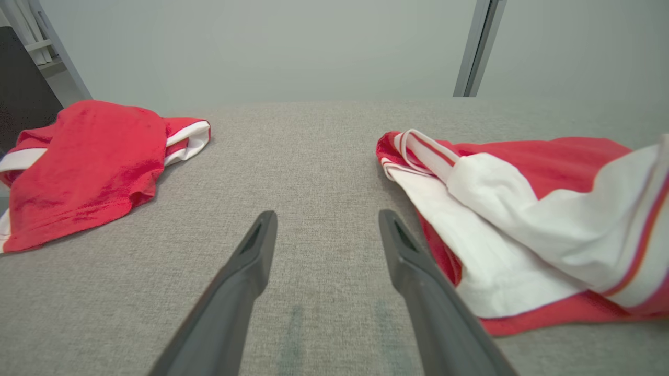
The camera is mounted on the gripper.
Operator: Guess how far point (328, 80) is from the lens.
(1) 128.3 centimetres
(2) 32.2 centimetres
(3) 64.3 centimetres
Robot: 3
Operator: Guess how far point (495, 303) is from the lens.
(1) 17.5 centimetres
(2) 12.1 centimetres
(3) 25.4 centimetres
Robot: 2
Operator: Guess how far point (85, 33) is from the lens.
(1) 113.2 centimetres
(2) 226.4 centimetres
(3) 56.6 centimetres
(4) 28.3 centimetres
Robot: 3
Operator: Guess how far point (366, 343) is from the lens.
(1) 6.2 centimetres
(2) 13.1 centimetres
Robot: 2
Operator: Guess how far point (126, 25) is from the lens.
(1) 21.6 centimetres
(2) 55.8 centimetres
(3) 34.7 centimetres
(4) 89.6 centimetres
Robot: 2
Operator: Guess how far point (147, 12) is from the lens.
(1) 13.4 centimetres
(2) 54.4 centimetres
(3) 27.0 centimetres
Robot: 2
